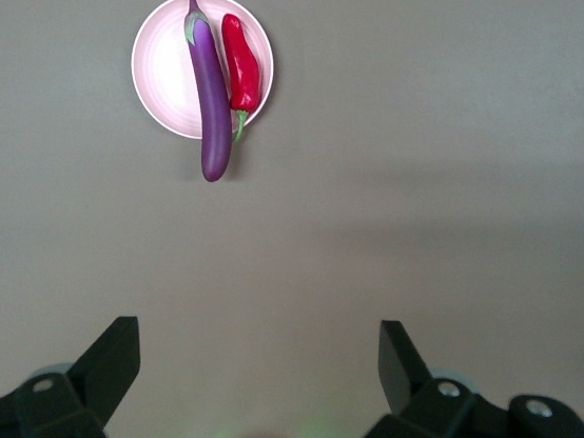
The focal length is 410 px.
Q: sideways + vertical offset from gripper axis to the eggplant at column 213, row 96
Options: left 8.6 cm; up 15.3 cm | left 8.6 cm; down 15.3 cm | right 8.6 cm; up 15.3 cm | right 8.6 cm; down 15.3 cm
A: left 8.6 cm; up 15.3 cm
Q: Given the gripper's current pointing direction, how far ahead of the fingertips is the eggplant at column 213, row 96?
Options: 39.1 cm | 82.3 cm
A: 39.1 cm
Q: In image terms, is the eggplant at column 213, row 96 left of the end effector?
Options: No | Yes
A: Yes
